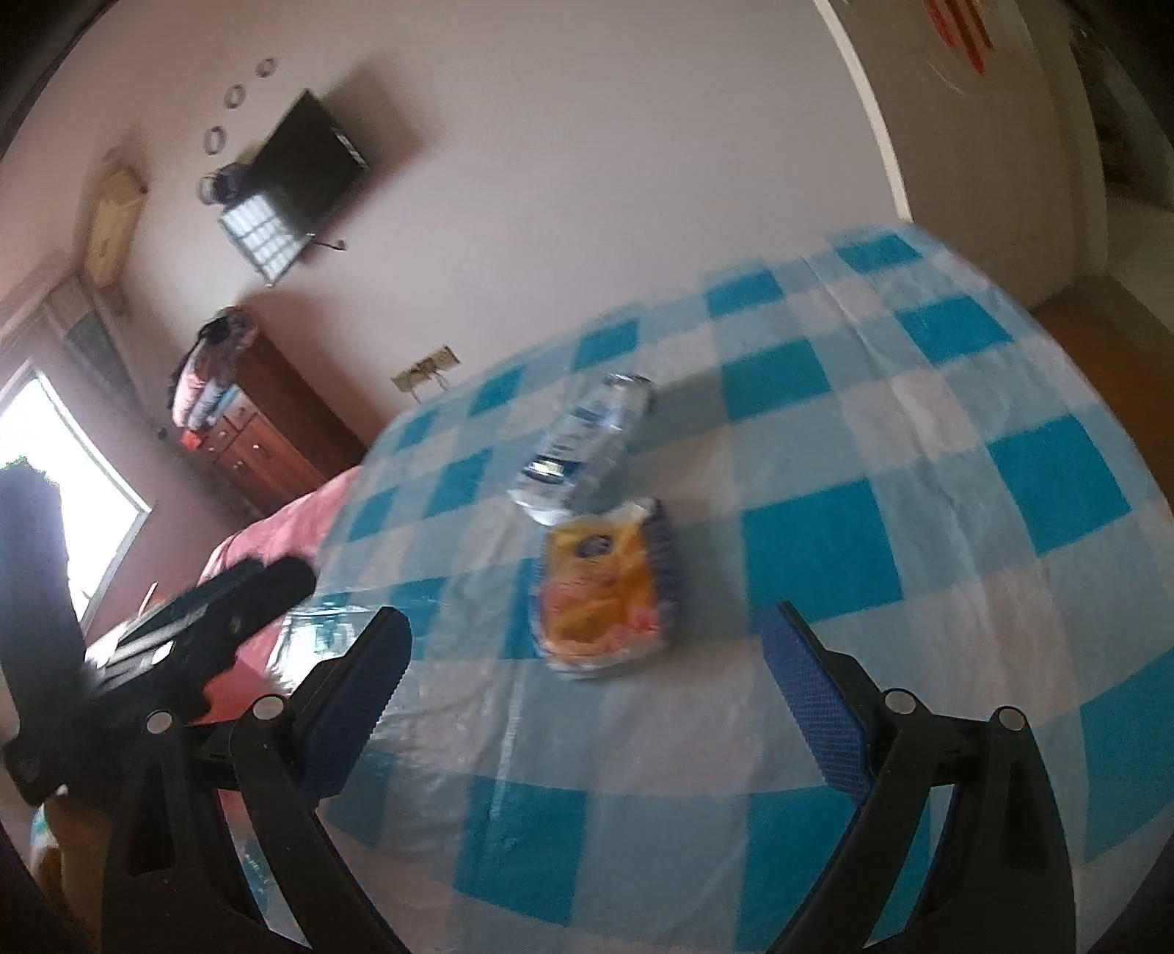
* **viewer distance to the blue-and-white checked cloth:** 6.7 in
* **the bottle tip-to-tip length:** 3.8 in
* **the bottle vs the wooden dresser closest:** The bottle
